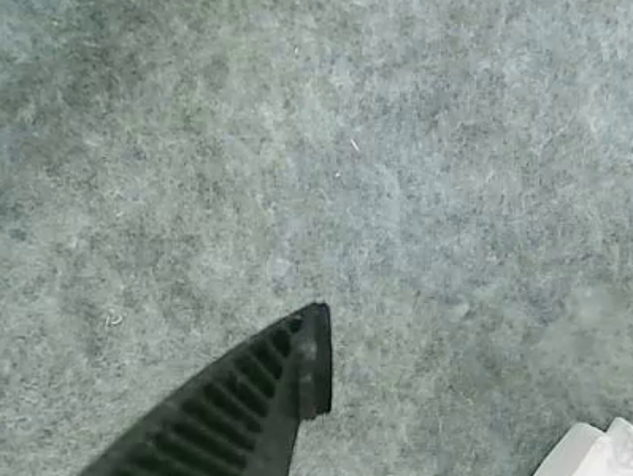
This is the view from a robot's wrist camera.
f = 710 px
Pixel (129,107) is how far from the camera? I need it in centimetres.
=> That's 19.9 cm.
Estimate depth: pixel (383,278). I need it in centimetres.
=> It's roughly 20.8 cm from the lens.
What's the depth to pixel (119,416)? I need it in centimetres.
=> Its depth is about 20.6 cm.
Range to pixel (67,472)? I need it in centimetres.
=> It's 20.7 cm away.
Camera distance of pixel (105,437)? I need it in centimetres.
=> About 20.7 cm from the camera.
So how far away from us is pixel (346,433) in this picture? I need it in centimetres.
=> It's about 21.1 cm away.
